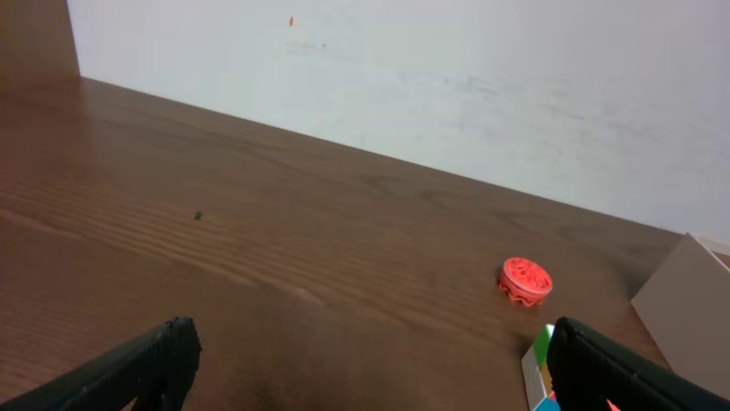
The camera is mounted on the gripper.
[INFO] grip width for the orange round toy at pixel x=526, y=281: 0.048 m
[INFO] the orange round toy at pixel x=526, y=281 depth value: 0.375 m
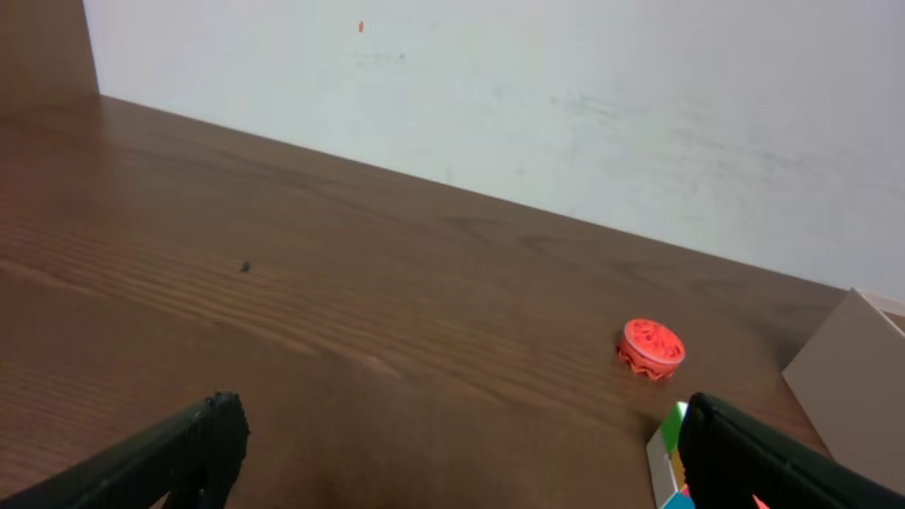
[INFO] the orange round toy at pixel x=652, y=348 depth value: 0.375 m
